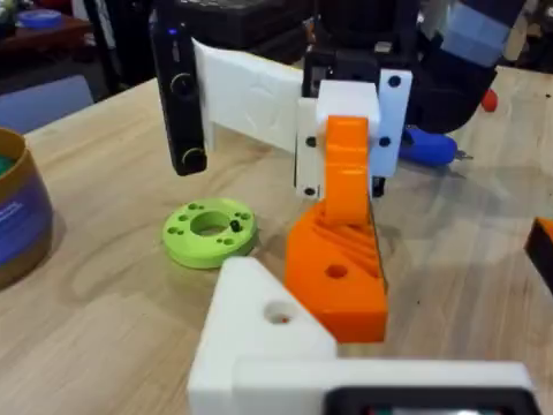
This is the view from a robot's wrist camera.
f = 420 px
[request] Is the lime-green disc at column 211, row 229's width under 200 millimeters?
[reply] Yes.
